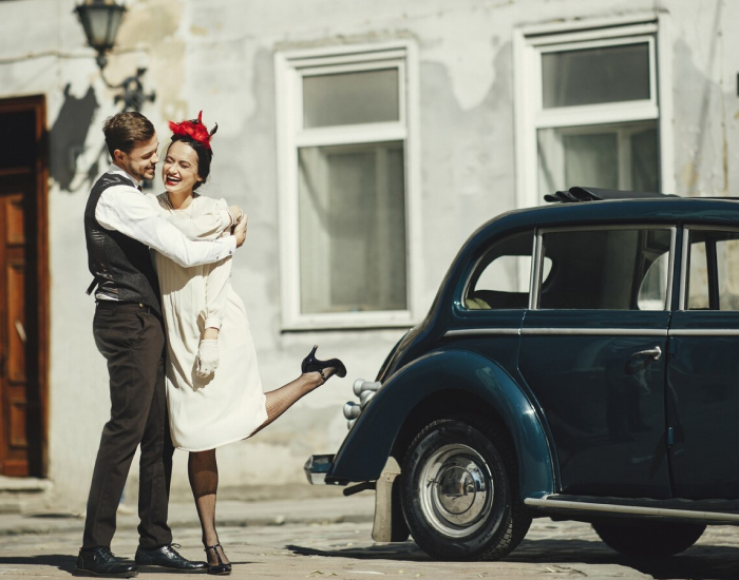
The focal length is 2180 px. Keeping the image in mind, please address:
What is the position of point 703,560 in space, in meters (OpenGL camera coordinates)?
(1.76, -1.43, -11.50)

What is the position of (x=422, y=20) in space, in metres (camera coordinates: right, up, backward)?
(0.47, 2.38, -19.25)

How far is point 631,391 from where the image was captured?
9868 millimetres

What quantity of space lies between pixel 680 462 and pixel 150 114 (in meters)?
11.8

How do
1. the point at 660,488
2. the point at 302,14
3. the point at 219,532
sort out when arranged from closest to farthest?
the point at 660,488
the point at 219,532
the point at 302,14

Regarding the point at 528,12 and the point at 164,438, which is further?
the point at 528,12

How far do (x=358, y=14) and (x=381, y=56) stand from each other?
1.45 feet

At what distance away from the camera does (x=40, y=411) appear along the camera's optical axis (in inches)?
835

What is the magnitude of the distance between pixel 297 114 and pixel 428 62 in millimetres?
1678

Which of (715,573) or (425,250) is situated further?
(425,250)

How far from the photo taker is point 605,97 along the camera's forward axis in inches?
726

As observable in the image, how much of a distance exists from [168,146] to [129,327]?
0.99 meters

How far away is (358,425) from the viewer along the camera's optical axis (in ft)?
37.4

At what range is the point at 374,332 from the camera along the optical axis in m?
19.3

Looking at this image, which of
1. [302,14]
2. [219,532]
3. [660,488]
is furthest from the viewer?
[302,14]

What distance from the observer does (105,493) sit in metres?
9.96

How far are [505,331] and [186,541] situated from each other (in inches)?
217

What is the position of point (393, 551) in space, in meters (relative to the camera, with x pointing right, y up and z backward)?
(0.14, -1.54, -12.83)

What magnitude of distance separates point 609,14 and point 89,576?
953 cm

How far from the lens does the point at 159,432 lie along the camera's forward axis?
10.3 metres

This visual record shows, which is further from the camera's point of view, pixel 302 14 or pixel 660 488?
pixel 302 14

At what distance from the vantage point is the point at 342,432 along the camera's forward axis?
1929 cm

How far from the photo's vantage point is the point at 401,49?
19.4 m
